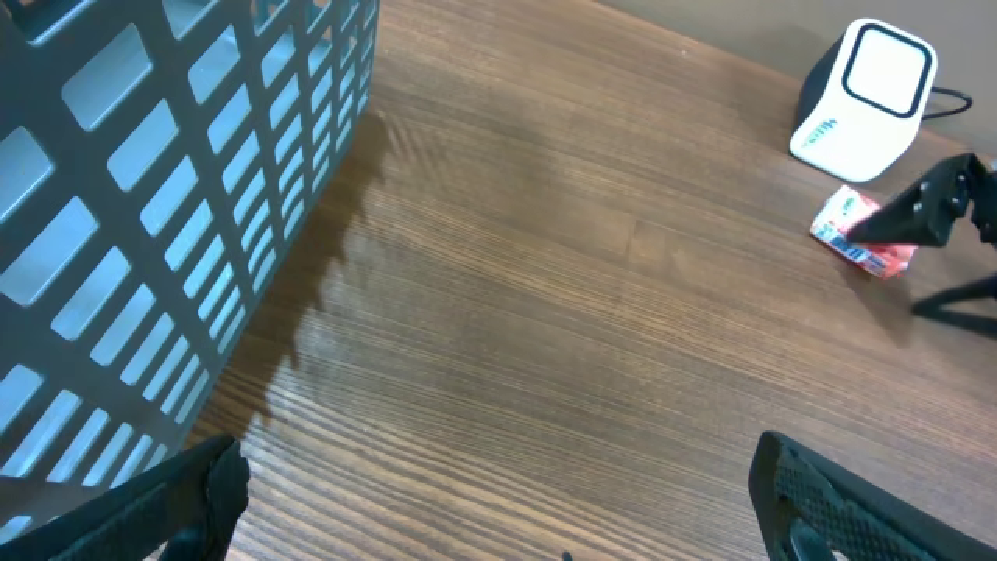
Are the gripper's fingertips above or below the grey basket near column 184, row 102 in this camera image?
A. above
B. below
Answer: B
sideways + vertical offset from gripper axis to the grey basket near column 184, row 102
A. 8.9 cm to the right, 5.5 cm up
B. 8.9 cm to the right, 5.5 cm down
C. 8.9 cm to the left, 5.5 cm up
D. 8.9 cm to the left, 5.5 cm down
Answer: C
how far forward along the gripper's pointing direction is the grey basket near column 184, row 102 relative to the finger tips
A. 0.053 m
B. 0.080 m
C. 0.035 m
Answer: B
